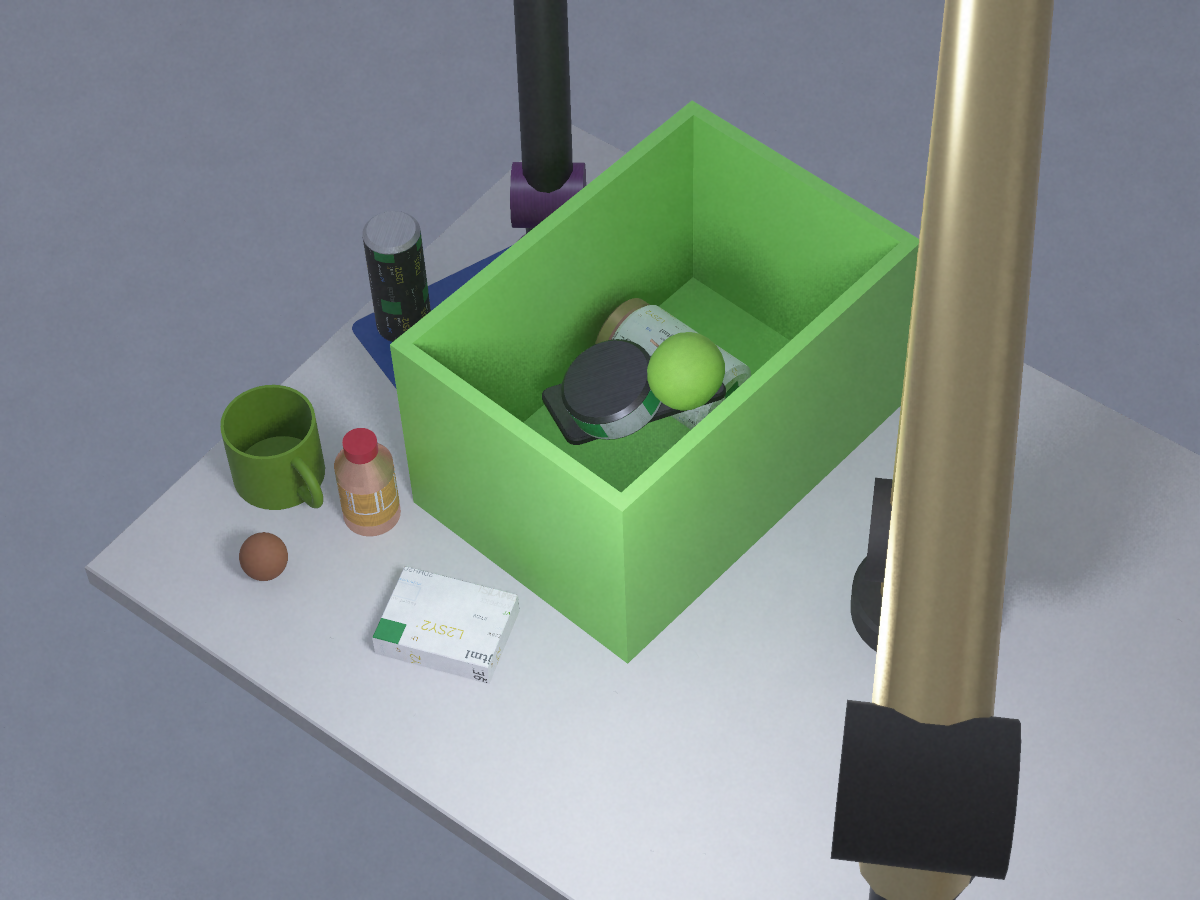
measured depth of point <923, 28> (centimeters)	351
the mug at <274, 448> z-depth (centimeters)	222
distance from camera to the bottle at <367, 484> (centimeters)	210
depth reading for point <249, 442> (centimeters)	222
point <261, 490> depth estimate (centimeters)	216
